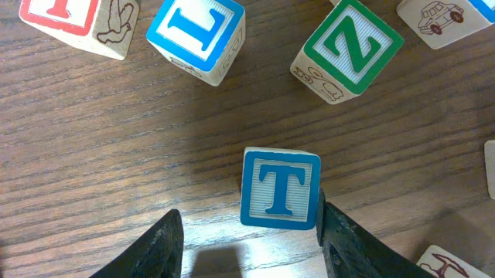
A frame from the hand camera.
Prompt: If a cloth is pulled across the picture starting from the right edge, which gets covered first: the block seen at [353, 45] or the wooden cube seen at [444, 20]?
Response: The wooden cube.

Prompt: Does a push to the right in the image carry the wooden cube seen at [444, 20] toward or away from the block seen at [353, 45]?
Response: Away from.

